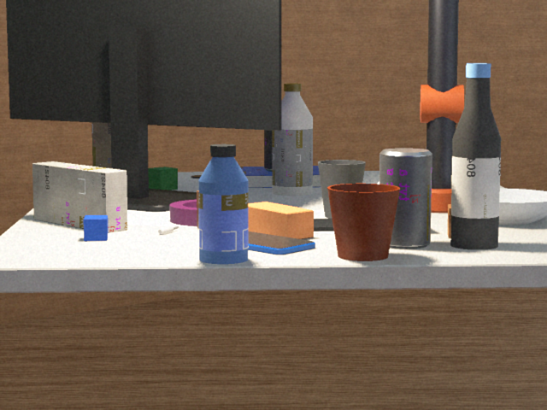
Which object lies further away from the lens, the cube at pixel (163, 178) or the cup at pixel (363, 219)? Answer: the cube
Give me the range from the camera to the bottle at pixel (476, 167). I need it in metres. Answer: about 1.41 m
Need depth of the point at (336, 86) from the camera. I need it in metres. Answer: about 5.24 m
